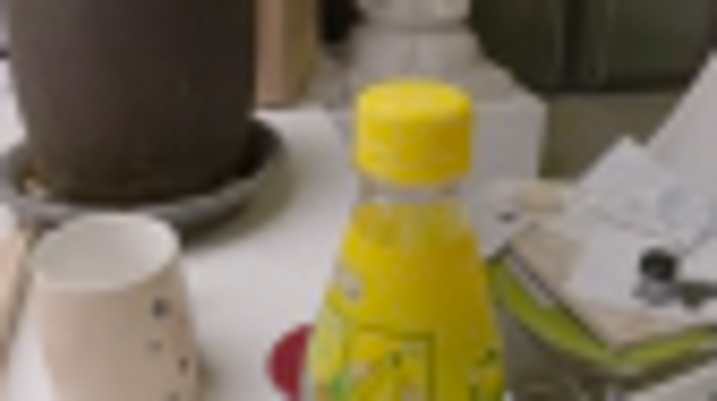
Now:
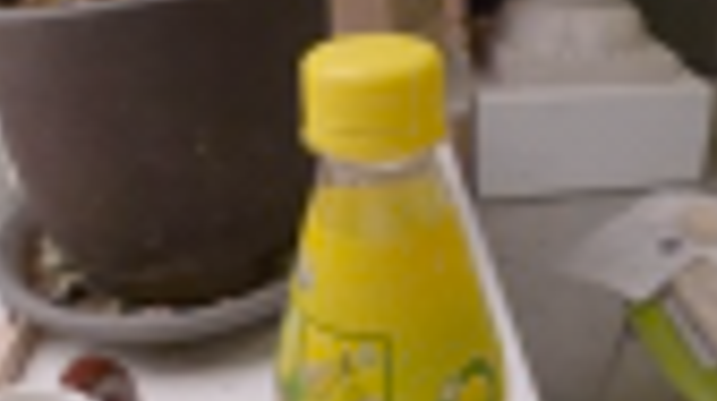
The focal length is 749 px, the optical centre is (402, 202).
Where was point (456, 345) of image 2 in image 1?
moved
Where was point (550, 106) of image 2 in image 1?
hidden
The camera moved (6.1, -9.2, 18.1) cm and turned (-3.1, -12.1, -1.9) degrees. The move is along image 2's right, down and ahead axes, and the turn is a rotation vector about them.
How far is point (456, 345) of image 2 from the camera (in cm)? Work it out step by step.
In image 1: it moved, so can't triangulate
Estimated depth ≈ 17.3 cm
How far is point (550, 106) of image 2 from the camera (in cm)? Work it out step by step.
In image 1: hidden, so can't triangulate
Estimated depth ≈ 201.1 cm
